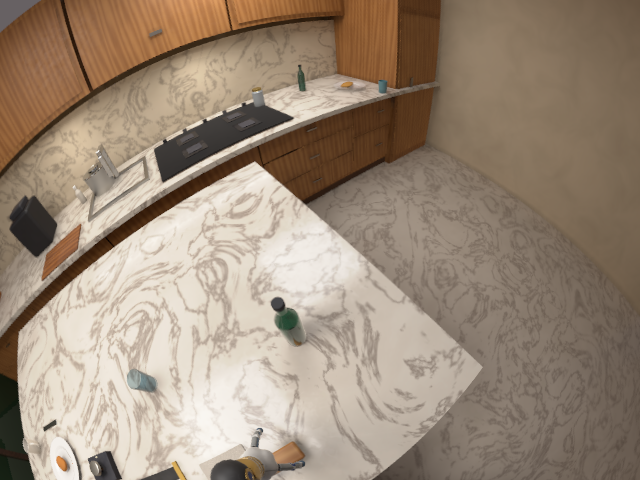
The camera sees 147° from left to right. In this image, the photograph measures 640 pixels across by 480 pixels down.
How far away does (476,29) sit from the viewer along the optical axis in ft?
5.069

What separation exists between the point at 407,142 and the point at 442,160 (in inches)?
21.19

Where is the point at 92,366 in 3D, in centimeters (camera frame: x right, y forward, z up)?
(-100.4, 66.7, -55.8)

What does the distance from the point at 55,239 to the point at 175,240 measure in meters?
1.419

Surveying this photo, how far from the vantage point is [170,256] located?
40.27 inches

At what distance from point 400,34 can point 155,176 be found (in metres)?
2.373

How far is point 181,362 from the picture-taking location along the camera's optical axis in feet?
2.341

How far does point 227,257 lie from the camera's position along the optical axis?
993mm

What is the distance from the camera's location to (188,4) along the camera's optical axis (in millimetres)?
1083

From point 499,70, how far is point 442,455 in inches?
131.54

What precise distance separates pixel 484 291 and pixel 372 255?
39.63 inches

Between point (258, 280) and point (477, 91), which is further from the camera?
point (477, 91)

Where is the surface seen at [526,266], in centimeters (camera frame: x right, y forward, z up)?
(193.9, 176.8, -24.9)

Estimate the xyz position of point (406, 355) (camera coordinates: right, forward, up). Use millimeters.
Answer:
(271, 691, -362)

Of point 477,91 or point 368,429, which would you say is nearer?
point 368,429

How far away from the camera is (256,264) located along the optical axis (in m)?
0.960

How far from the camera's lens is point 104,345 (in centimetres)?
73.6

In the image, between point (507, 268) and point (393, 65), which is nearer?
point (507, 268)

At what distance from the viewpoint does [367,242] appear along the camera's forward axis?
83.15 inches

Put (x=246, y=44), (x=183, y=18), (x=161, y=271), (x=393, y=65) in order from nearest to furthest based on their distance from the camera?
(x=161, y=271) < (x=183, y=18) < (x=246, y=44) < (x=393, y=65)

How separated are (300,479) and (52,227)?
2.411 m

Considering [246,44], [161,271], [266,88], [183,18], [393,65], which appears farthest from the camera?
[266,88]

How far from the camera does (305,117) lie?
1.713 meters
